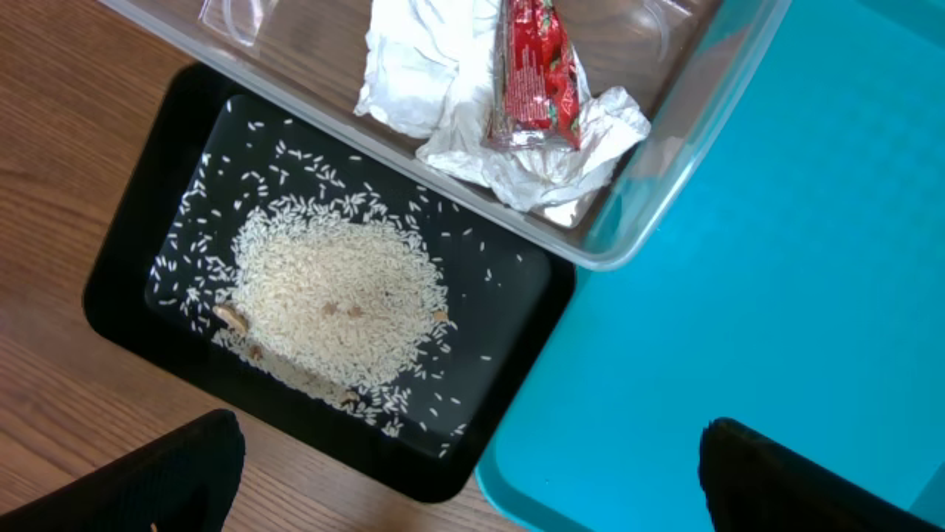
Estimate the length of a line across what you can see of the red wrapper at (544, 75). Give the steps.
Real size ≈ 4.6 cm
Edge pixels: (495, 75), (576, 75)
Apparent size = 576 − 495 = 81 px
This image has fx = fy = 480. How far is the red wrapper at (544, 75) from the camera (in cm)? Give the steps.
Distance from the camera = focal length × real size ÷ apparent size = 480 × 4.6 ÷ 81 = 27.3 cm
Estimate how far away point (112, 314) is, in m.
0.315
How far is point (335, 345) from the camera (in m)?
0.331
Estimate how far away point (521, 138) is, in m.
0.273
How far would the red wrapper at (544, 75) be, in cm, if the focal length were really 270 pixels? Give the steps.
Distance from the camera = focal length × real size ÷ apparent size = 270 × 4.6 ÷ 81 = 15.3 cm
